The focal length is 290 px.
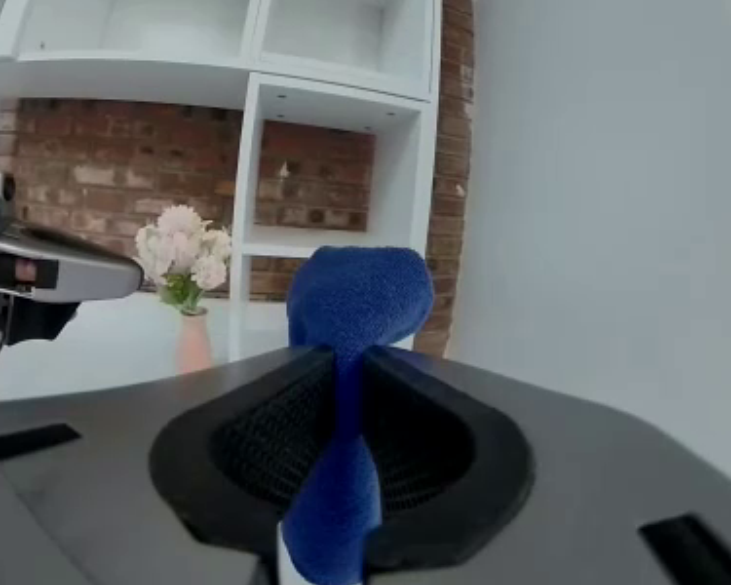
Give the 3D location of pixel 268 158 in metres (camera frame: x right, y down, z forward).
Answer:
(-0.234, -0.308, 0.624)

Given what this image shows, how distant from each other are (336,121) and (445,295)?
60.7 cm

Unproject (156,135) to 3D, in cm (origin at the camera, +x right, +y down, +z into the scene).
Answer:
(-48.9, -33.5, 52.2)

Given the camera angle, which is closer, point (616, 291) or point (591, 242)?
point (616, 291)

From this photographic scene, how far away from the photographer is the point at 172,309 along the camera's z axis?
599mm

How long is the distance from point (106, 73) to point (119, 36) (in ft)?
0.82

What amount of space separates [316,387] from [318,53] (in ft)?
2.25

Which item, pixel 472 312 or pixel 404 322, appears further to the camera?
pixel 472 312

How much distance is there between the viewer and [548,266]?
0.56 metres

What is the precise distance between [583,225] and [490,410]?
0.56 metres

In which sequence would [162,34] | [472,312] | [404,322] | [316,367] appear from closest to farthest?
[316,367]
[404,322]
[162,34]
[472,312]

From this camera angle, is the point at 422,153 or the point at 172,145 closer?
the point at 422,153

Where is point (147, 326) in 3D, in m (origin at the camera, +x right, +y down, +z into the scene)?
(-0.486, 0.102, 0.591)

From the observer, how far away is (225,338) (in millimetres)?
630

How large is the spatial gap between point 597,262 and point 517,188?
0.860 ft

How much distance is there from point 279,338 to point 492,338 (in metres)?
0.52

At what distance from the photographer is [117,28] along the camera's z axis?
0.35 metres

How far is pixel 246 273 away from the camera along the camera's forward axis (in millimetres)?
498

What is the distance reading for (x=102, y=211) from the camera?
542 millimetres

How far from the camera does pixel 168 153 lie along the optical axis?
0.55m

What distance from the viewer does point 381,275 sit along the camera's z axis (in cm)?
12.3

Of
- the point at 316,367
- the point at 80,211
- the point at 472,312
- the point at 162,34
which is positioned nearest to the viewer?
the point at 316,367

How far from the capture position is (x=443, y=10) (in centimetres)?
61.1
